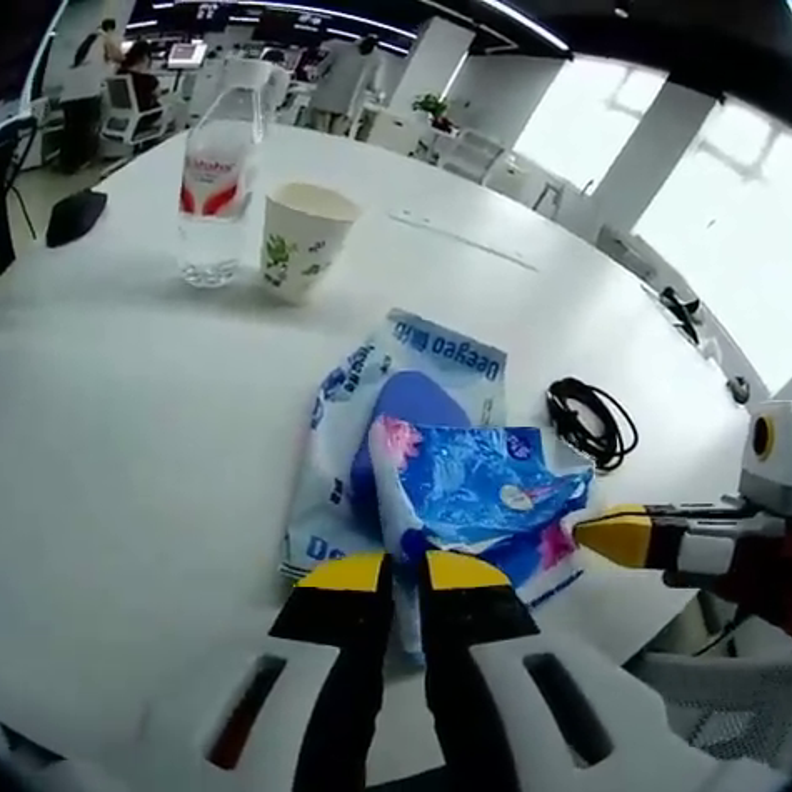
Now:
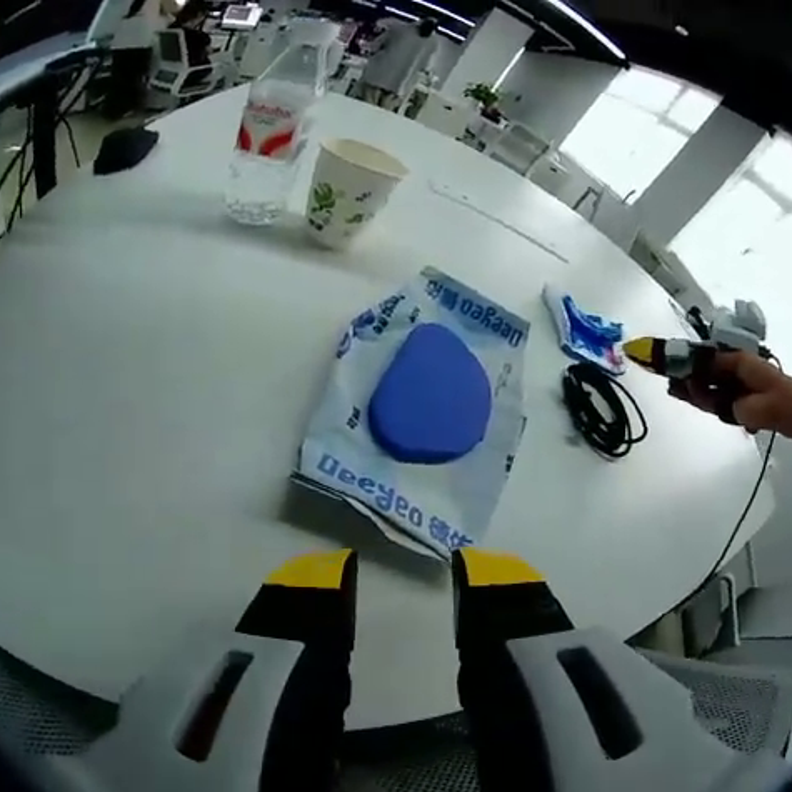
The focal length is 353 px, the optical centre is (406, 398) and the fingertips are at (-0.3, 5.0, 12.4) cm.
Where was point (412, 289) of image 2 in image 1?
[380, 336]
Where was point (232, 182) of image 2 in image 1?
[182, 245]
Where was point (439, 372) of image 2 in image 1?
[418, 423]
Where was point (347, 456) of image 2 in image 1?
[335, 533]
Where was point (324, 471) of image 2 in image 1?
[314, 556]
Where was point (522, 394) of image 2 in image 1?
[506, 428]
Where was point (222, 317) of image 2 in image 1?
[190, 398]
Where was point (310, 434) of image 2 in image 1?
[294, 520]
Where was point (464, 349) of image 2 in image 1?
[441, 392]
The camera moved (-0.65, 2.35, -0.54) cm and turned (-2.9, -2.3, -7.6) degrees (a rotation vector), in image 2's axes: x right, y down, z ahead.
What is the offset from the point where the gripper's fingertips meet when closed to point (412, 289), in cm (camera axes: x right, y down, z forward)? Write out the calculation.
In image 1: (380, 336)
Lens distortion: too large to triangulate
Depth ≈ 26.3 cm
Right of the camera ≈ 0.5 cm
Down from the camera ≈ -8.4 cm
From the fingertips = (right, down, depth) − fingertips = (0.5, -8.4, 26.3) − (-0.3, 5.0, 12.4) = (0.8, -13.4, 13.9) cm
Would closing now pinch that exact spot? no
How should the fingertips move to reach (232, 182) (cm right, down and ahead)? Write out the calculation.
In image 1: (182, 245)
Lens distortion: too large to triangulate
Depth ≈ 21.1 cm
Right of the camera ≈ -13.5 cm
Down from the camera ≈ -16.7 cm
From the fingertips = (right, down, depth) − fingertips = (-13.5, -16.7, 21.1) − (-0.3, 5.0, 12.4) = (-13.2, -21.7, 8.7) cm
Would closing now pinch that exact spot? no
